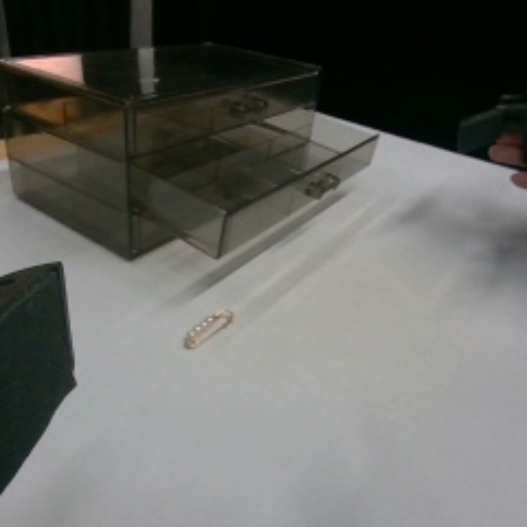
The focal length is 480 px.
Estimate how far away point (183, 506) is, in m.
0.185
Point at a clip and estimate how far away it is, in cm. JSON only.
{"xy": [207, 328], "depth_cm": 27.2}
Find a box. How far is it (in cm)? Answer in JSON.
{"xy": [157, 121], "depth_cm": 29.1}
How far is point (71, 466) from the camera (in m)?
0.192
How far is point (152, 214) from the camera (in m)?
0.300
